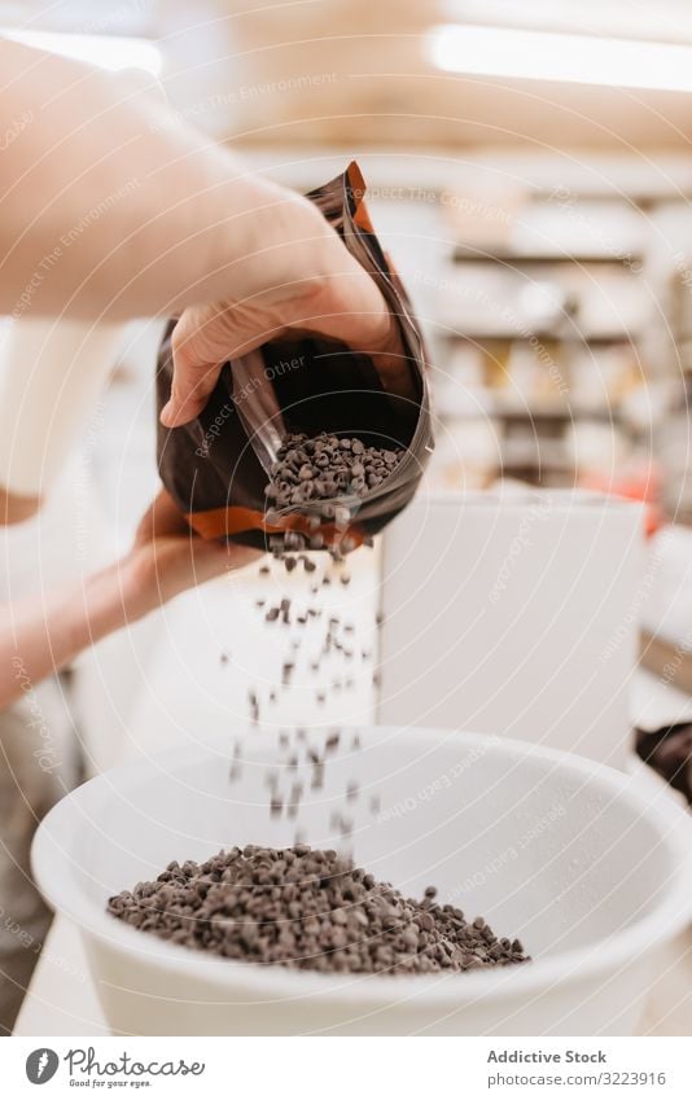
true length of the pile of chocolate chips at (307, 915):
22.2 cm
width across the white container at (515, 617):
17.5 cm
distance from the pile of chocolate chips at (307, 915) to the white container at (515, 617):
29.6 cm
